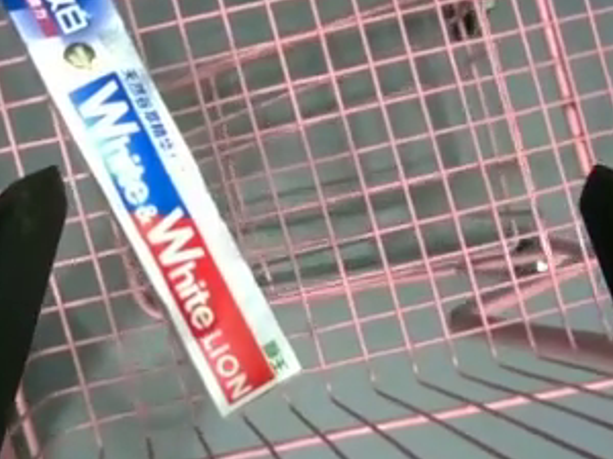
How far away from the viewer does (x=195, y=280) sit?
1.007 ft

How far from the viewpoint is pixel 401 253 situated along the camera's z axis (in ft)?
3.262

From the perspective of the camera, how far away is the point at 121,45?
29.9cm

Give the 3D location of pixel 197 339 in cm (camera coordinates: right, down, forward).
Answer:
(-5.0, 5.0, 30.1)

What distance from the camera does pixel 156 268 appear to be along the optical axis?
0.984ft

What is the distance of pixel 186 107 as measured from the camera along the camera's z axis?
0.929 meters

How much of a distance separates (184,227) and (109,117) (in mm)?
61

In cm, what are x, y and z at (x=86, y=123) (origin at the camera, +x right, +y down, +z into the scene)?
(-9.9, -4.7, 29.5)

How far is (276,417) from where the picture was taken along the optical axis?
3.208 ft

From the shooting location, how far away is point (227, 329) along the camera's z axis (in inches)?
12.20

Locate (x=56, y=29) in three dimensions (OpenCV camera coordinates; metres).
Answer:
(-0.114, -0.090, 0.294)

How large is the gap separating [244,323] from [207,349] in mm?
21

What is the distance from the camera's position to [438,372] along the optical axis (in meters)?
0.998

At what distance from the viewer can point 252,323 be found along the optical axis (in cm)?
31.4
